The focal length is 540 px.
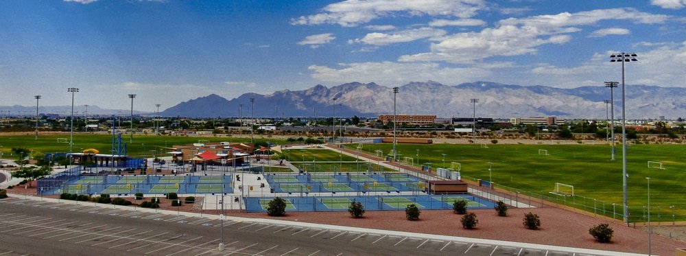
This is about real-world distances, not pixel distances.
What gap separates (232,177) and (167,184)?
32.8 feet

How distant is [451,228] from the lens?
146 ft

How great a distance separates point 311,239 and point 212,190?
30526 millimetres

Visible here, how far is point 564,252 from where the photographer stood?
36625mm

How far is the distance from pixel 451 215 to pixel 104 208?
33.3 m

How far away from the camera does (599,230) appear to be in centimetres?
4009

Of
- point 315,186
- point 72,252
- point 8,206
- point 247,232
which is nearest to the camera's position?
point 72,252

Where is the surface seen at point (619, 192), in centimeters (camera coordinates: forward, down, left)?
(6800, 811, -3474)

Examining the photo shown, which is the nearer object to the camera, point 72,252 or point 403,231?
point 72,252

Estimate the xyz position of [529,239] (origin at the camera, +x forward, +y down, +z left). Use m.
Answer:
(40.53, 8.39, -14.02)

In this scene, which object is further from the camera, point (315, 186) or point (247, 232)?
point (315, 186)

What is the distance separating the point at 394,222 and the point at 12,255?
28401 mm

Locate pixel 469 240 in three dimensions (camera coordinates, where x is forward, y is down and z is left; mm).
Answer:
(40156, 8359, -9404)

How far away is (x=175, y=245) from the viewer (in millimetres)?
37500

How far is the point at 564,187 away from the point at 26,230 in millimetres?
62791

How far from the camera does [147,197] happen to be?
200 feet

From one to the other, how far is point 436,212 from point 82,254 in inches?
1232

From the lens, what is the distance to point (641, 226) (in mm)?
46188

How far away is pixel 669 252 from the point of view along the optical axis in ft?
120

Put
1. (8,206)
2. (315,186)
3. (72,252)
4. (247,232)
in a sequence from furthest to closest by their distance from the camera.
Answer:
(315,186)
(8,206)
(247,232)
(72,252)

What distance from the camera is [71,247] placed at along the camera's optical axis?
3666 centimetres

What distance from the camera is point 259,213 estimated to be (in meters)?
50.9
